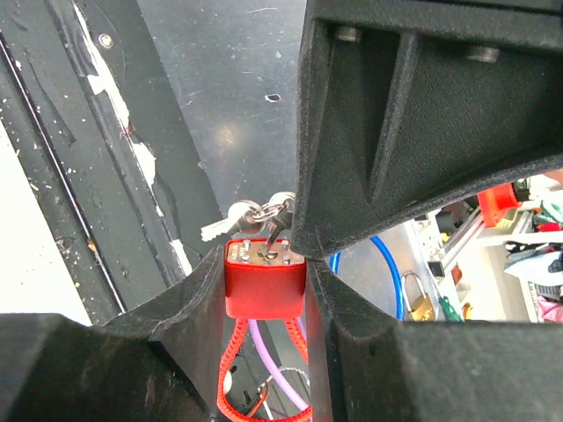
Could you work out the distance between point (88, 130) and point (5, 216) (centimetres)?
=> Roughly 9.4 cm in a straight line.
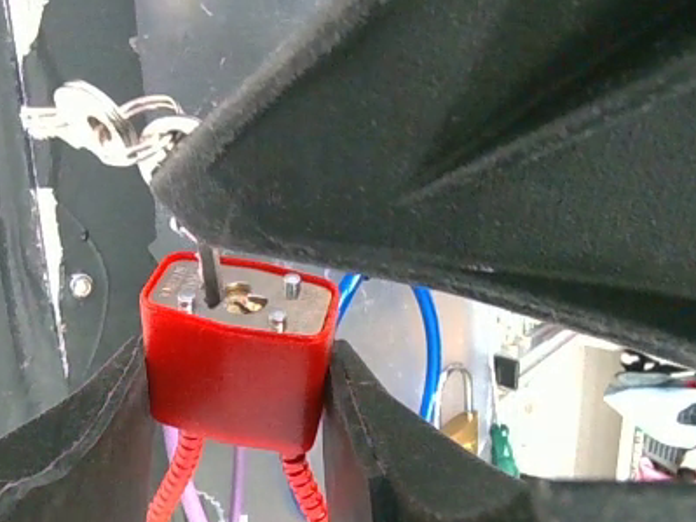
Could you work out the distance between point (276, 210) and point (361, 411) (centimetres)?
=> Roughly 3.3 cm in a straight line.
